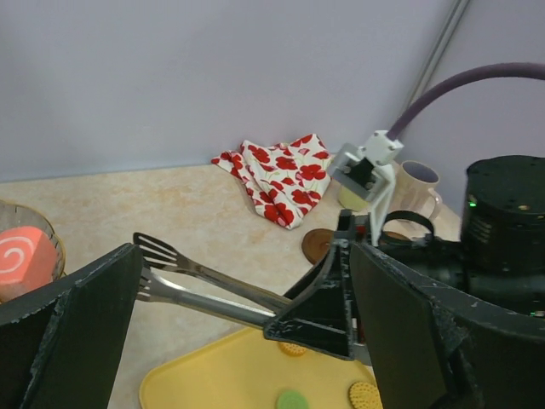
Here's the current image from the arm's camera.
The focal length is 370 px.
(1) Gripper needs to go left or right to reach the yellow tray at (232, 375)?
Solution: left
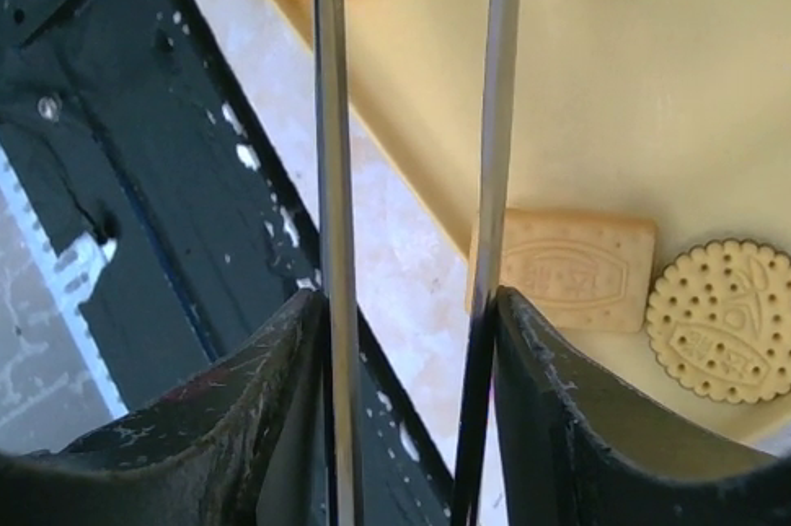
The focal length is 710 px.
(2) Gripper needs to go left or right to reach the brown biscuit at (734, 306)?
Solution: right
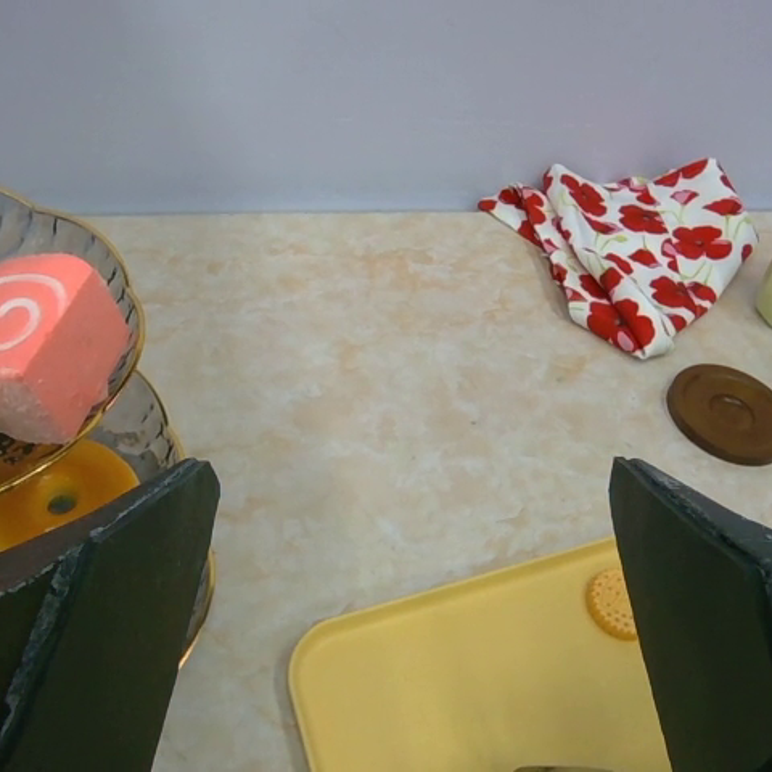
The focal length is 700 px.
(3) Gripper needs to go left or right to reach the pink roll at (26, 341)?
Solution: left
